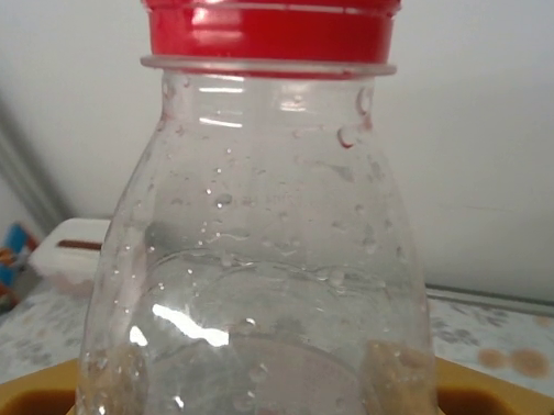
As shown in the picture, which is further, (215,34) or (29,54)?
(29,54)

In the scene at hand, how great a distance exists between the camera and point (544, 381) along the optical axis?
510mm

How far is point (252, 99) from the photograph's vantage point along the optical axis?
76 mm

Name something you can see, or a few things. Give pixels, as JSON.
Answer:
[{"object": "red-capped bottle", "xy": [267, 276]}]

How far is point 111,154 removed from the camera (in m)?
0.79

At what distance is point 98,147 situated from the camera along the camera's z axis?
79.4 cm

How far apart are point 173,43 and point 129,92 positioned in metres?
0.66

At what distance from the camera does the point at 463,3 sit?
0.43 metres

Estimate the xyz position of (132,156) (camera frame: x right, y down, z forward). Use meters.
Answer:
(-0.263, -0.093, 0.772)

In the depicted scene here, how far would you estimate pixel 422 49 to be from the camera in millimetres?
470

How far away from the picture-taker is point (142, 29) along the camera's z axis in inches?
23.01

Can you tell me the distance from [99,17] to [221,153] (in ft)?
2.07

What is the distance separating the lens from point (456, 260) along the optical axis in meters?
0.65

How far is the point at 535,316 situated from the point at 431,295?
128mm

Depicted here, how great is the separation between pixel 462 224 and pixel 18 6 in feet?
2.41

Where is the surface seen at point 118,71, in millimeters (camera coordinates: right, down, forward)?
(-245, -209, 652)

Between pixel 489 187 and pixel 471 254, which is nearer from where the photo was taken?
pixel 489 187

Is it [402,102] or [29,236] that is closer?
[402,102]
